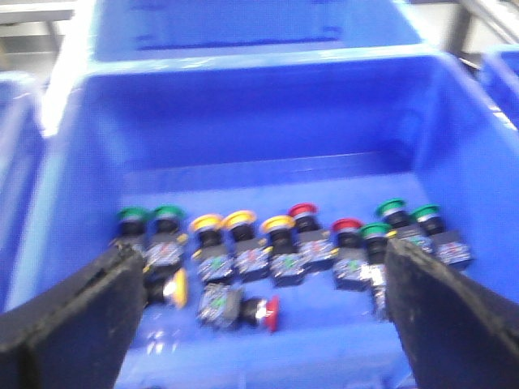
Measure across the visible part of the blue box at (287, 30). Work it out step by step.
Actual span ≈ 41.4 cm
Edge pixels: (89, 30), (416, 30)
Span in the image = 416 - 89 = 327 px
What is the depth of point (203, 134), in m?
0.510
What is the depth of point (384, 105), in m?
0.517
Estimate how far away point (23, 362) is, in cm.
6.4
